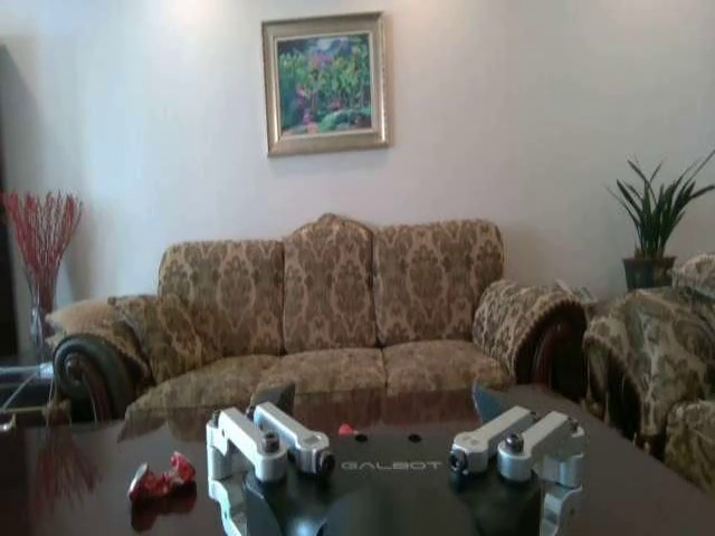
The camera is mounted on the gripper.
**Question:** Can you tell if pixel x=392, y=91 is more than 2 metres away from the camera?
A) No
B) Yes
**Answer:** B

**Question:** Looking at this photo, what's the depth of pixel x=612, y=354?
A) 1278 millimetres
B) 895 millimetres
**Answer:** A

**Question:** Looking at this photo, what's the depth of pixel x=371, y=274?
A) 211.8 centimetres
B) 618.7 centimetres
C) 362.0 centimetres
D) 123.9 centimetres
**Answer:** A

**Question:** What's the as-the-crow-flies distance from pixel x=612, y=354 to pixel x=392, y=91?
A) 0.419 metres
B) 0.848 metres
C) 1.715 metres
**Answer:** C

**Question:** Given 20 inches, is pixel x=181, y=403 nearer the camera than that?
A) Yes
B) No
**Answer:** B

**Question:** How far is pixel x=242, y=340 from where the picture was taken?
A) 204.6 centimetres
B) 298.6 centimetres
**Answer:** A

